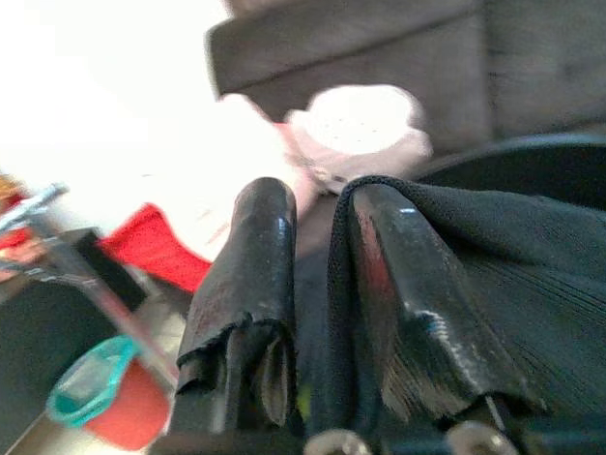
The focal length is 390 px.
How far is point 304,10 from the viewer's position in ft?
2.79

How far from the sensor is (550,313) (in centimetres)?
9.6

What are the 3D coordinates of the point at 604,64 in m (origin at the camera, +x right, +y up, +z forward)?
(0.650, 0.351, 0.830)

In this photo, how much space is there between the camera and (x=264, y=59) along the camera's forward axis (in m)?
0.93

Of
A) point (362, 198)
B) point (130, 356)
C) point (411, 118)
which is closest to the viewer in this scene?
point (362, 198)

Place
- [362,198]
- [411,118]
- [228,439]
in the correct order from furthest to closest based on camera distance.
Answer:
[411,118] → [362,198] → [228,439]

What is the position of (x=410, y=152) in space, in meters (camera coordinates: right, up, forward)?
(0.234, 0.164, 0.846)

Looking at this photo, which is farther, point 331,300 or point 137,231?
point 137,231

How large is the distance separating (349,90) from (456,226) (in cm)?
81.9

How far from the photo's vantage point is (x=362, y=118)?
0.84 meters

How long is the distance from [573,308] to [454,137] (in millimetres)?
912

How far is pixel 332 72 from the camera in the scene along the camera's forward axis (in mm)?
891

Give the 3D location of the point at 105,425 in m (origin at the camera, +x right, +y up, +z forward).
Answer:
(-0.600, -0.602, 1.184)

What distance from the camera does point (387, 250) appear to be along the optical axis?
0.07m

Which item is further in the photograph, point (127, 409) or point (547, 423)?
point (127, 409)

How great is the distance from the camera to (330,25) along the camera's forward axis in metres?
0.85

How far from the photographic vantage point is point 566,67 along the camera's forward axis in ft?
2.74

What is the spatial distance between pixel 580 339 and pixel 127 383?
4.516ft

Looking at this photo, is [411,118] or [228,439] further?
[411,118]

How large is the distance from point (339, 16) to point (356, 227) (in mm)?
884

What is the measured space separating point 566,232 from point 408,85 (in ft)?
2.78

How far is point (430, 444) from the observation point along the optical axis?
0.06 meters

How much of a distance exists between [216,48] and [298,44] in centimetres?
21.2
